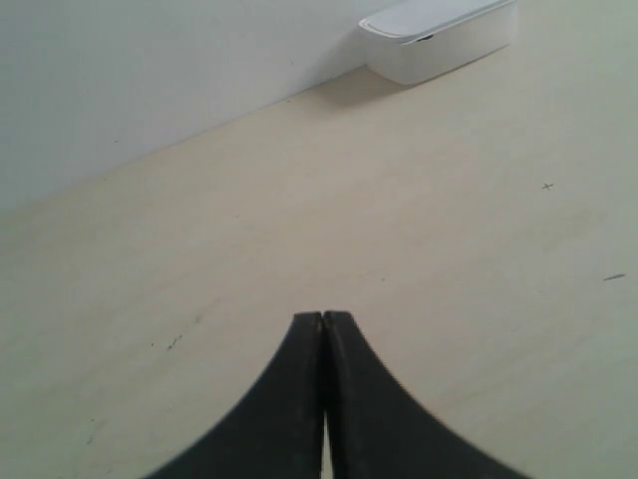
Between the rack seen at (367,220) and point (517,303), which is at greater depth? Rack not visible
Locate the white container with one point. (439,35)
